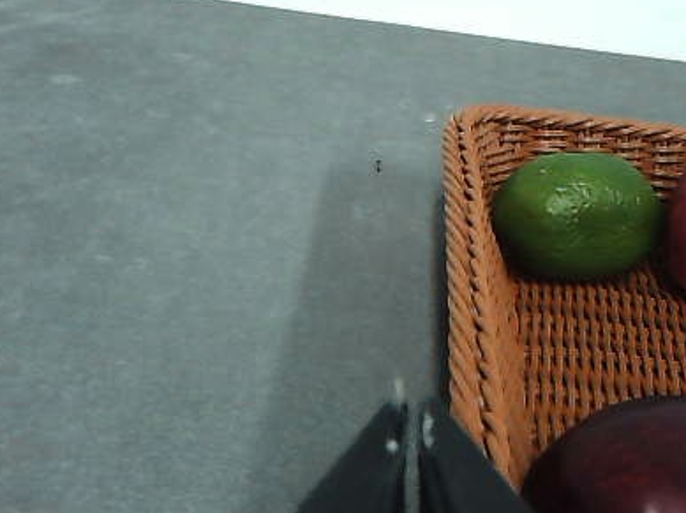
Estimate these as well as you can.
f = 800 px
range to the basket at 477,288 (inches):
10
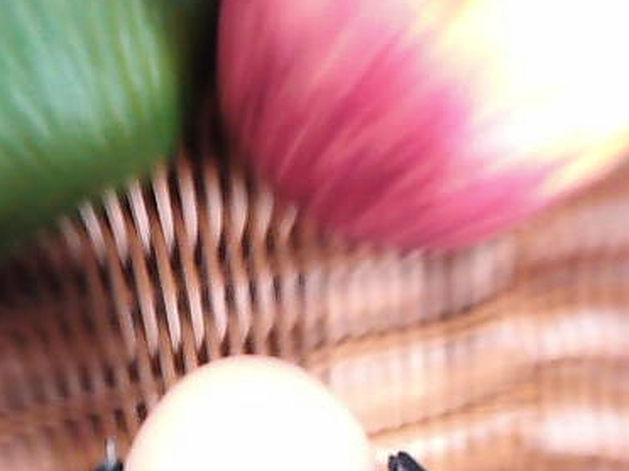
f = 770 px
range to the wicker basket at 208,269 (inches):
7
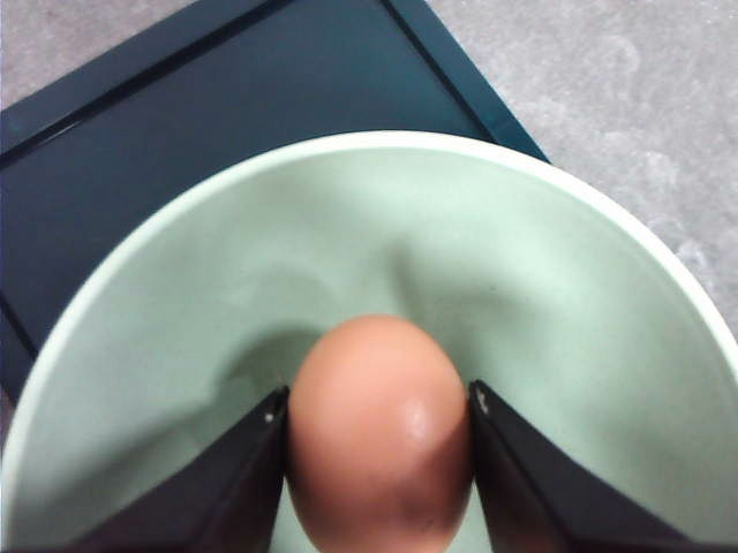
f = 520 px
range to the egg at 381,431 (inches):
4
